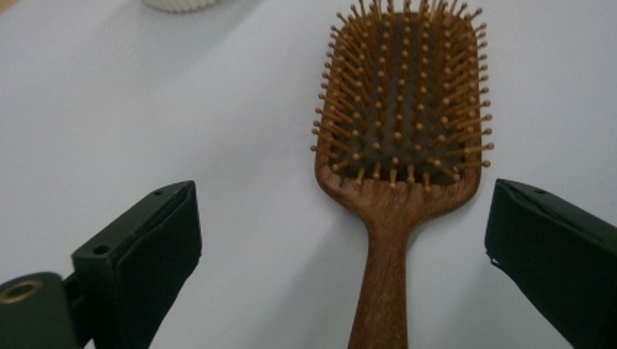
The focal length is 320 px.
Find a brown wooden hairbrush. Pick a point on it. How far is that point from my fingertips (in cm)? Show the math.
Where the fingertips would meet: pixel (335, 195), depth ≈ 11.4 cm
Brown wooden hairbrush: pixel (399, 163), depth ≈ 15.3 cm
Forward = object depth − fingertip depth = 15.3 − 11.4 = 3.9 cm
Right of the fingertips ≈ 3.4 cm
Down from the fingertips ≈ -1.3 cm
Straight-line distance = √(forward² + right² + down²) = √(3.9² + 3.4² + (-1.3)²) = 5.3 cm
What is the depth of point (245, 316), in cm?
15.8
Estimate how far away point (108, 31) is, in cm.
26.7
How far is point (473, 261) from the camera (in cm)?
15.0
